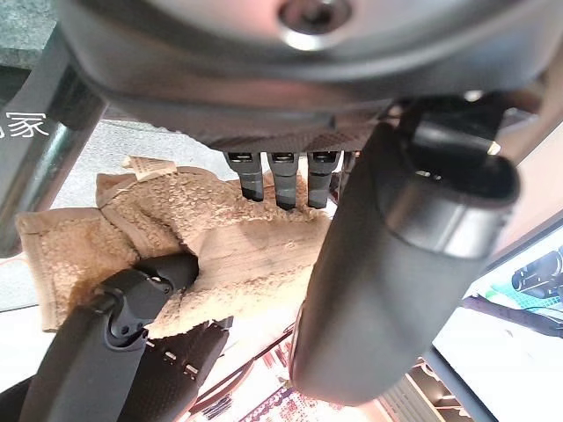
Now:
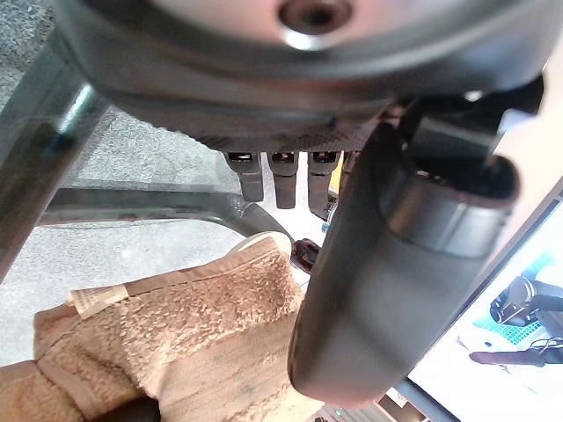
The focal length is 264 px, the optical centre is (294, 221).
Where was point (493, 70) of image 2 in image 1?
on the gripper
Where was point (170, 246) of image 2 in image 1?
[211, 160]
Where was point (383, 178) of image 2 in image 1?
on the gripper
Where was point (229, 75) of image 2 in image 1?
on the gripper
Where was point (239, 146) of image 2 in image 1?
on the gripper
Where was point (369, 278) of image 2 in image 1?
on the gripper
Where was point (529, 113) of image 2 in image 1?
on the gripper
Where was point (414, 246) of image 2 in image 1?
on the gripper
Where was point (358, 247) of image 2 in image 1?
on the gripper
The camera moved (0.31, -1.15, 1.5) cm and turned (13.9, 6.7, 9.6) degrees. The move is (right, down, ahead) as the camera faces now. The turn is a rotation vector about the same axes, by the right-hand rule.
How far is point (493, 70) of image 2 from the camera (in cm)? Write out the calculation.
Same point in image 1: it moves with the camera, so can't triangulate
Depth by eye ≈ 4.6 cm
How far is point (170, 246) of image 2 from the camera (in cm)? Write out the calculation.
Same point in image 1: (211, 160)
Lens distortion: small
Without the rotation = (211, 160) rotated by (-13.9, -6.7, -9.6) degrees = (174, 241)
Disparity in y = 241 − 246 = -5 px, too small to triangulate
Depth by eye ≈ 73.5 cm
